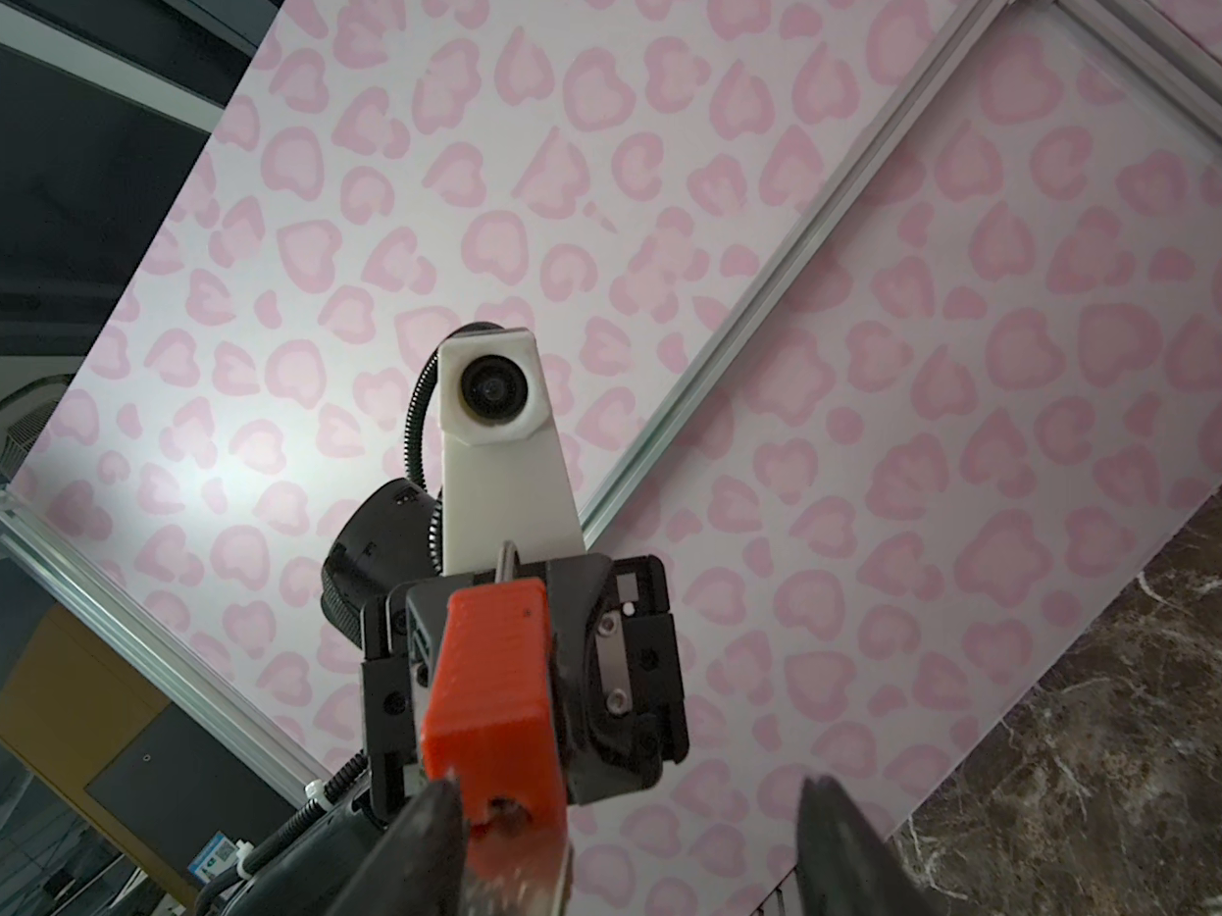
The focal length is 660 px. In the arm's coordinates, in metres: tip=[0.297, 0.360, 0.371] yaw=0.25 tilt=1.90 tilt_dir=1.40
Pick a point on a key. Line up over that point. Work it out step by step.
Key: at (516, 872)
Where the gripper would land: below the image
Gap right in the image: about -0.022 m
Gap up in the image: about 0.013 m
Image right, in the arm's axes = (cos(yaw), sin(yaw)) = (cos(0.25), sin(0.25)) = (0.969, 0.247)
Image up, in the arm's axes = (-sin(yaw), cos(yaw)) = (-0.247, 0.969)
Move = gap right * image right + gap up * image up = -0.022 * (0.969, 0.247) + 0.013 * (-0.247, 0.969) = (-0.025, 0.007) m
Goal = tip + move = (0.297, 0.360) + (-0.025, 0.007) = (0.272, 0.367) m
Length of the move = sqrt((-0.025)^2 + 0.007^2) = 0.026 m
Already lined up (within 0.02 m)? 0.026 >= 0.02, so no
